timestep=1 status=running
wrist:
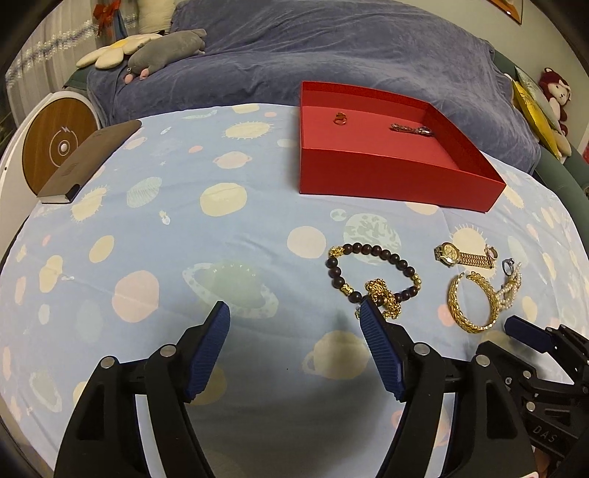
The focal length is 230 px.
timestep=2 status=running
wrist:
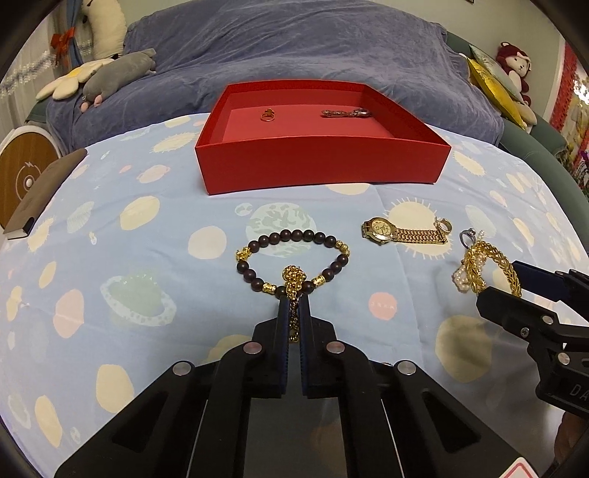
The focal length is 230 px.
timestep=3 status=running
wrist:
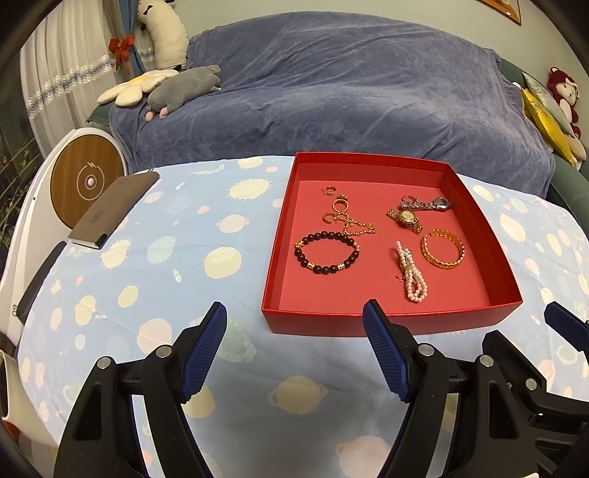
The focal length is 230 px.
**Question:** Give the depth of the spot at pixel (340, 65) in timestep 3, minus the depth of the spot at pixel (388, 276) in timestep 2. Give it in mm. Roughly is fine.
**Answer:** 682 mm

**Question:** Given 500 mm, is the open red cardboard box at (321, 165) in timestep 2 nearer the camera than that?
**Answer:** yes

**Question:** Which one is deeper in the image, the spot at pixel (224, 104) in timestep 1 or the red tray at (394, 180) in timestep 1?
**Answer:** the spot at pixel (224, 104) in timestep 1

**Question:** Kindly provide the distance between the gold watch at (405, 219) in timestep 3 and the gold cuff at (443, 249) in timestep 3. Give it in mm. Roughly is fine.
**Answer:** ~61 mm

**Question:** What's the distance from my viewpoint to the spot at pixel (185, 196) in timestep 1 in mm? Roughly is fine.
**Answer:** ~202 mm

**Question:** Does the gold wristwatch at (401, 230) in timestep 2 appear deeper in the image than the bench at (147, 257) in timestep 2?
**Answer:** yes

